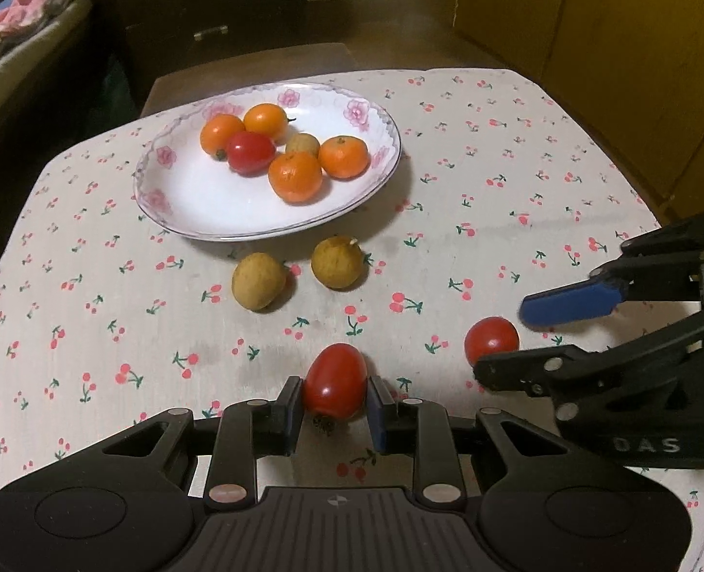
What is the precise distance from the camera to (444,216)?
23.5cm

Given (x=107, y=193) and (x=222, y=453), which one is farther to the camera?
(x=107, y=193)

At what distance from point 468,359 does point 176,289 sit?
16.9 centimetres

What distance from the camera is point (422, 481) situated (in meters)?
0.06

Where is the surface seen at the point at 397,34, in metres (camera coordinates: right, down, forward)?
(0.181, -0.951, 1.123)

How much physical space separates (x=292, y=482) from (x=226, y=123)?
24.1 centimetres

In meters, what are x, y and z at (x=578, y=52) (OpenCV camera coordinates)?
(0.499, -0.516, 0.555)

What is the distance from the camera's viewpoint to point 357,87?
322 mm

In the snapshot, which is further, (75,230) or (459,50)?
(459,50)

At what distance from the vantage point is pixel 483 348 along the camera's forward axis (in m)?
0.17

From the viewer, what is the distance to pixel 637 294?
0.419ft

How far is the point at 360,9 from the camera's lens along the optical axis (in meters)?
1.15

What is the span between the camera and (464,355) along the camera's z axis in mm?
184

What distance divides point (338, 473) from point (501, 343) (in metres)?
0.10

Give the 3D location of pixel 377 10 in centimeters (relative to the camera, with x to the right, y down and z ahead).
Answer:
(11.3, -112.1, 116.4)

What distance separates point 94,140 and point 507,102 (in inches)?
17.68

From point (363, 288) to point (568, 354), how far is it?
11.8cm

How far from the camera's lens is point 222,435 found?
0.08 metres

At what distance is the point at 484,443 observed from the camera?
0.09 meters

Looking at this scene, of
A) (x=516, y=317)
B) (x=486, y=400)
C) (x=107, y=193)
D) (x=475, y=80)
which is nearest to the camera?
(x=486, y=400)

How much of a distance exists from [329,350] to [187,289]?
0.333 feet

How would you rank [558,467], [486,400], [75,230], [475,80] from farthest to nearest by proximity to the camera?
[475,80] > [75,230] > [486,400] > [558,467]

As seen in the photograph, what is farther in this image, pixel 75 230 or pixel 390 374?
pixel 75 230
